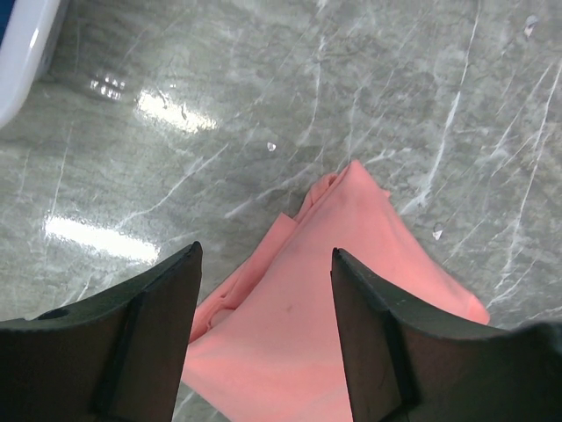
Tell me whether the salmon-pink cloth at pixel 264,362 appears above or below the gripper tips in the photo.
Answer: below
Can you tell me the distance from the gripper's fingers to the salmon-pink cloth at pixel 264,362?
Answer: 14.9cm
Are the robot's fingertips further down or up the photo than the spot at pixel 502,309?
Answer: up
